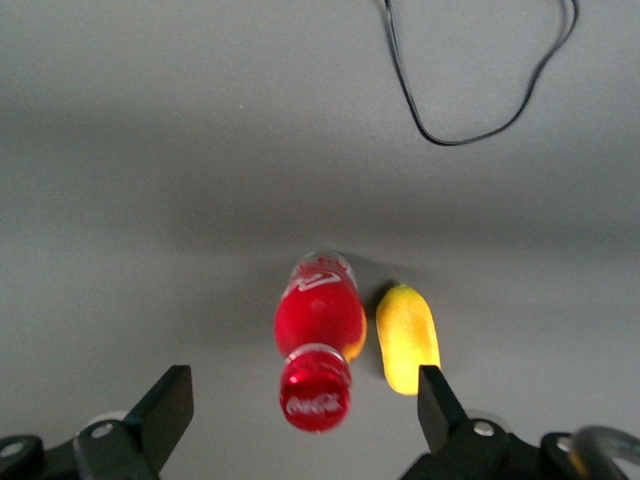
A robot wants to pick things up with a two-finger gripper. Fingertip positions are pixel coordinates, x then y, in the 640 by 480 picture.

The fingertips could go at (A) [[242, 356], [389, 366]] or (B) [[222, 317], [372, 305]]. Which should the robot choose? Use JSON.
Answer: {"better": "A", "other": "slips"}

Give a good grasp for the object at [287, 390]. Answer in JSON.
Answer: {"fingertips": [[260, 363], [371, 368]]}

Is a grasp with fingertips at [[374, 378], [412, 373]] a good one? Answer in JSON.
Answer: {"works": true}

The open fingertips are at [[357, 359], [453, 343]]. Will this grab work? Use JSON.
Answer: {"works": true}

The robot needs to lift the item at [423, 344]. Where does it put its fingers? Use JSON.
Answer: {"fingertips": [[361, 353], [442, 308]]}

